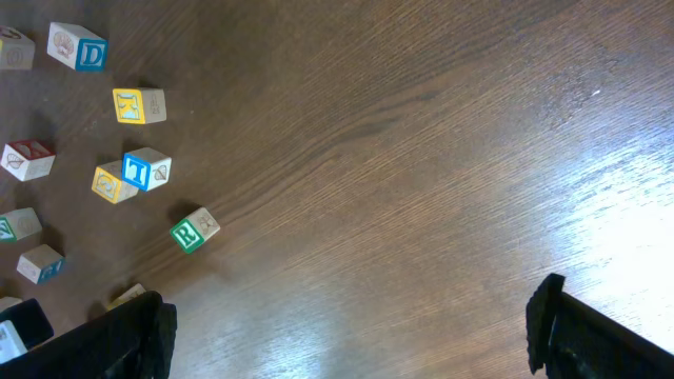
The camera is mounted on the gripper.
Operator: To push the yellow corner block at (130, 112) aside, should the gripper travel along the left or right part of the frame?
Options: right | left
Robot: left
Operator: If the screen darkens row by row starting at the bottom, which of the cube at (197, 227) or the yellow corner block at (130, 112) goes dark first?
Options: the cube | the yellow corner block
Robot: the cube
